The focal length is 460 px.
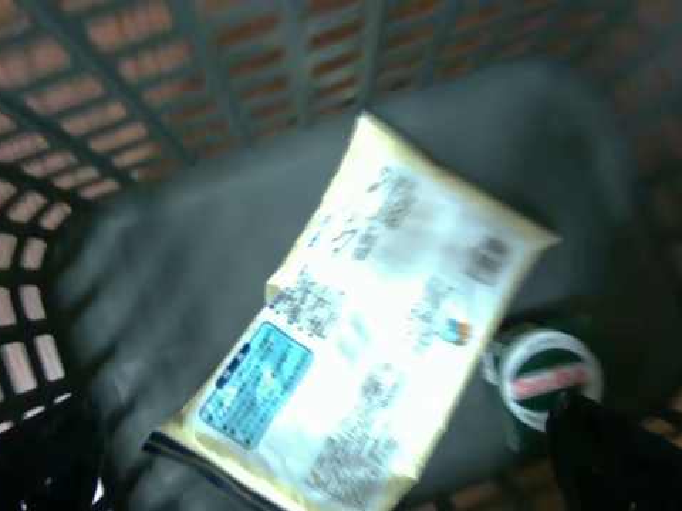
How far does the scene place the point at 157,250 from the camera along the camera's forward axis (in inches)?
10.90

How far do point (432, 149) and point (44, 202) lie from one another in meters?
0.220

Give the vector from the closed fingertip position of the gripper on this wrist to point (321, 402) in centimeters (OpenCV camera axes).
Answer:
(-0.6, 4.4, 14.8)

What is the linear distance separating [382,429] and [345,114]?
177 mm

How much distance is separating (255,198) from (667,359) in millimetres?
268

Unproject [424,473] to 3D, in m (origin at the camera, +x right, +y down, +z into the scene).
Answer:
(0.049, 0.130, 0.275)

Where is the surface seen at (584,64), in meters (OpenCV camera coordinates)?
(0.147, -0.115, 0.282)

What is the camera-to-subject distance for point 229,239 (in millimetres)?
280

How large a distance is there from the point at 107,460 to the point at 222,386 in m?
0.099

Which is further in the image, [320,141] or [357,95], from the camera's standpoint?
[320,141]

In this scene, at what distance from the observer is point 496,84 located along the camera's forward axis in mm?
288

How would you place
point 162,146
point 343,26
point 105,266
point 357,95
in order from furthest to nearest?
1. point 105,266
2. point 357,95
3. point 162,146
4. point 343,26

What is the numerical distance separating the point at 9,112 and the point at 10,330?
0.410 feet

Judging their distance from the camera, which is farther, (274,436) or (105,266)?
(105,266)

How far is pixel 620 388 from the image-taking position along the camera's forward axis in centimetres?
28.4

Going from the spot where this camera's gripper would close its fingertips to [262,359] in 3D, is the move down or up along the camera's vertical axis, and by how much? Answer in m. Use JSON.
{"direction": "down", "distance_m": 0.020}

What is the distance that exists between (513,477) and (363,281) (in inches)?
5.55

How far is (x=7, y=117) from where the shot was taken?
164 mm

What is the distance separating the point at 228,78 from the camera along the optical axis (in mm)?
193

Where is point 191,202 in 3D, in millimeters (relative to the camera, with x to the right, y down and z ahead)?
(-92, -32, 278)

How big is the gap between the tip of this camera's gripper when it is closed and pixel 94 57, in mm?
140

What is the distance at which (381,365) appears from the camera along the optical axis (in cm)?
24.9

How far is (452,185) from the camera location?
26.2 cm

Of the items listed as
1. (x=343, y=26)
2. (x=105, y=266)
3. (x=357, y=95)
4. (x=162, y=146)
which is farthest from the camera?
(x=105, y=266)

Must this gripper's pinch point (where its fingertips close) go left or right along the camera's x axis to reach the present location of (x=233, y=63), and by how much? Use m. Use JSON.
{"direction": "left", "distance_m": 0.039}

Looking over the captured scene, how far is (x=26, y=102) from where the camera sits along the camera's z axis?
160mm

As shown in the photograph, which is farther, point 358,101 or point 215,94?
point 358,101
